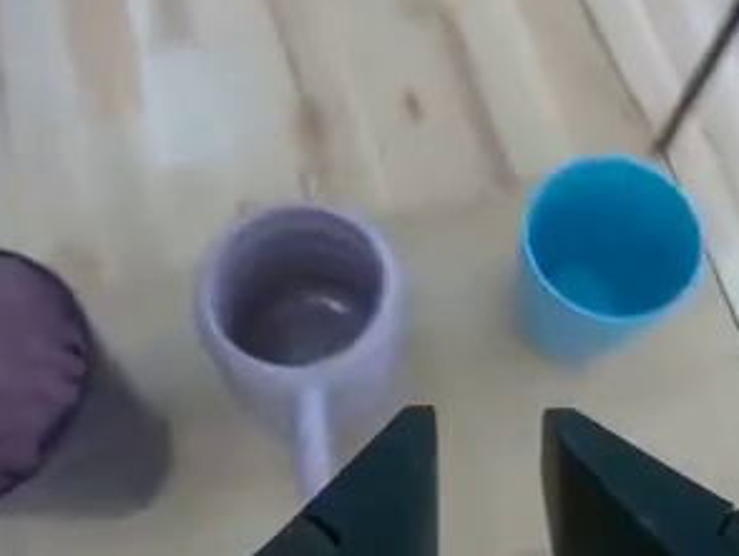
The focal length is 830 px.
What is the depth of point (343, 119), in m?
0.53
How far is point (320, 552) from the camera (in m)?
0.07
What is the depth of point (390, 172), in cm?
51.5
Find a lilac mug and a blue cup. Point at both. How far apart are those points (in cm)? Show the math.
Lilac mug: at (297, 295), depth ≈ 39.5 cm
Blue cup: at (612, 245), depth ≈ 42.7 cm
Difference across the image ≈ 15.9 cm
Depth difference = 42.7 - 39.5 = 3.2 cm
Distance = √(difference across the image² + depth difference²) = √(15.9² + 3.2²) = 16.2 cm
